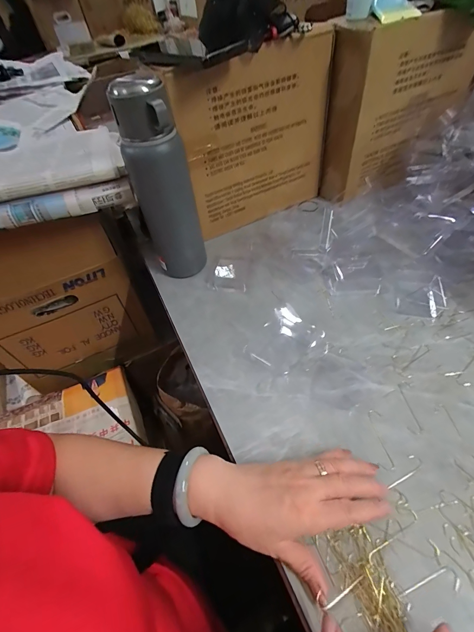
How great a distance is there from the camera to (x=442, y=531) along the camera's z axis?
0.28 metres

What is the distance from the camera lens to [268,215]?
0.64 metres

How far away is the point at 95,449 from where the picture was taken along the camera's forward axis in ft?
1.05

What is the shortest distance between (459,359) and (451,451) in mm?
125

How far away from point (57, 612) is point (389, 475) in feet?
0.96

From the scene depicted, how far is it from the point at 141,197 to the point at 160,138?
0.430 ft

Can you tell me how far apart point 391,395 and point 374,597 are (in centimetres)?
19.3

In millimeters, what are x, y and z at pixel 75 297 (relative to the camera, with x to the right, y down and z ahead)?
(-339, -38, 647)

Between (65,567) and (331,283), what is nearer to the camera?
(65,567)

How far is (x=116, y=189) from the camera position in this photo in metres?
0.47

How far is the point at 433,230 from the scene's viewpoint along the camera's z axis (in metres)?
0.48

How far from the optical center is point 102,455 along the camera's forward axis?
315 millimetres

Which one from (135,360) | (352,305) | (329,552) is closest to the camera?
(329,552)

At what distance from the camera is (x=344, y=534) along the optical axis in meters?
0.29

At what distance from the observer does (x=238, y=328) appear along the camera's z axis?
18.13 inches

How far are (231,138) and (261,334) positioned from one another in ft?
1.07

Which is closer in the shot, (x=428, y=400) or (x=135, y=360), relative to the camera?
(x=428, y=400)

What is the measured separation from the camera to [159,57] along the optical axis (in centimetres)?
45.0

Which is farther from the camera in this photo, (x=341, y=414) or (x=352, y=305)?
(x=352, y=305)

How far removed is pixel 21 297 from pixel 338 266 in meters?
0.59

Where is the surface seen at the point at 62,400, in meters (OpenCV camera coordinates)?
(-0.409, 0.199, 0.721)

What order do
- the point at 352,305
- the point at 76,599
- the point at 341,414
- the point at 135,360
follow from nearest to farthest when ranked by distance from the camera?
the point at 76,599 → the point at 341,414 → the point at 352,305 → the point at 135,360

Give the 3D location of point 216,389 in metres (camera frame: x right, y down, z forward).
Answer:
(-0.027, 0.096, 0.400)
